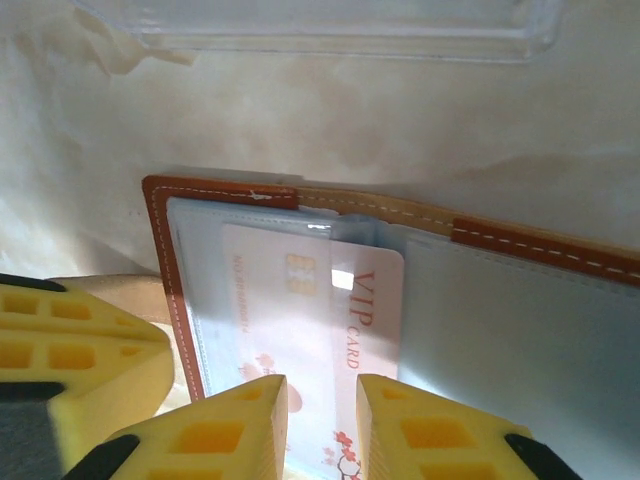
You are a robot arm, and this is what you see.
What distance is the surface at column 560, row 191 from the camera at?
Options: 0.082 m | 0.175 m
0.082 m
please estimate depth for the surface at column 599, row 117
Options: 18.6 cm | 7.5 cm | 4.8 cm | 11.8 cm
7.5 cm
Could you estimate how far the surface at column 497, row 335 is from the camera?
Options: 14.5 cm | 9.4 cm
9.4 cm
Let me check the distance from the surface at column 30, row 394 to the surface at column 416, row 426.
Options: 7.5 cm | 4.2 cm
7.5 cm
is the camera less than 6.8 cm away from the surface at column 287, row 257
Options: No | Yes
No
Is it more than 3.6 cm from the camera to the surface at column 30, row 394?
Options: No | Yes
Yes
